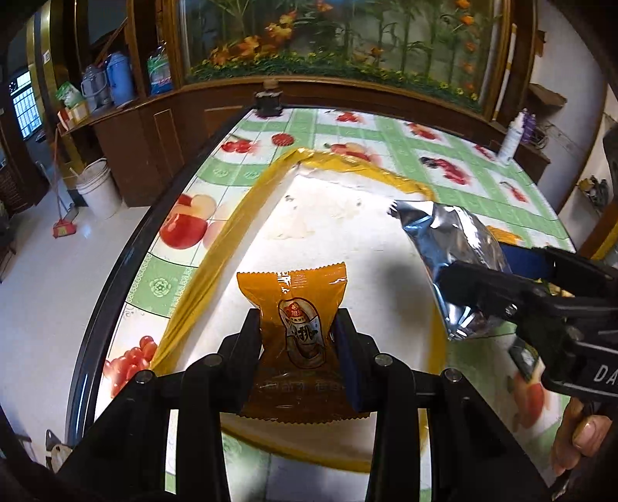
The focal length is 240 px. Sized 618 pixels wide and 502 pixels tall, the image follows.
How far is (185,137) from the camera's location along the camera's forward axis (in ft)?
3.920

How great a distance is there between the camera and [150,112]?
0.949 meters

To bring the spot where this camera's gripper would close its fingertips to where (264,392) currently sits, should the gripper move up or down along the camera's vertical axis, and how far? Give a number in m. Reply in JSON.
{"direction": "down", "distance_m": 0.028}

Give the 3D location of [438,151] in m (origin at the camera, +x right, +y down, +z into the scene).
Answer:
(0.309, -0.223, 0.422)

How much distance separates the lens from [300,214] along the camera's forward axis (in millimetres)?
266

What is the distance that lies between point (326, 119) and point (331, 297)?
49.3 centimetres

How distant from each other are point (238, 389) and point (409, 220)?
113mm

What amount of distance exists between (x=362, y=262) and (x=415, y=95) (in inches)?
48.06

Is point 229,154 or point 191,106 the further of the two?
point 191,106

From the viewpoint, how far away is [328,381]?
0.324 feet

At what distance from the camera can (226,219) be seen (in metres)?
0.267

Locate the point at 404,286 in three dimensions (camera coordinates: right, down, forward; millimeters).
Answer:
(103, 32, 212)

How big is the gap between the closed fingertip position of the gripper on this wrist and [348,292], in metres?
0.090

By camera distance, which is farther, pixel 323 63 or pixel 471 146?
pixel 323 63

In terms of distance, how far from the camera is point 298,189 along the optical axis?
0.290 meters

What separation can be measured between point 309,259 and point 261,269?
0.047m

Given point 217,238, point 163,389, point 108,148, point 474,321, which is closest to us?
point 163,389

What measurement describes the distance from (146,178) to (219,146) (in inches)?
49.12

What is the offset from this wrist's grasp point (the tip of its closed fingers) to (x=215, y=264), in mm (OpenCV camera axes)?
(-66, -26, 54)

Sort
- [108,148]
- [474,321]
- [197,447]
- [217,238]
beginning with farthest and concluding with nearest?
[108,148], [217,238], [474,321], [197,447]

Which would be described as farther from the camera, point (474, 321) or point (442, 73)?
point (442, 73)

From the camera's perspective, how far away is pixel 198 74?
0.951m

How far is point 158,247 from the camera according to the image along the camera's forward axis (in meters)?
0.224

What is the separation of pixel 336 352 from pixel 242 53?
4.402ft

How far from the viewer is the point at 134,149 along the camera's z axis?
1072 millimetres

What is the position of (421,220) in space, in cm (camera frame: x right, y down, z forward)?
(6.5, -1.7, 11.2)

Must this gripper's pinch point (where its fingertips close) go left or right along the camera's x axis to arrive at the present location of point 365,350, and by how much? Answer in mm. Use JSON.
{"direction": "right", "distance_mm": 27}
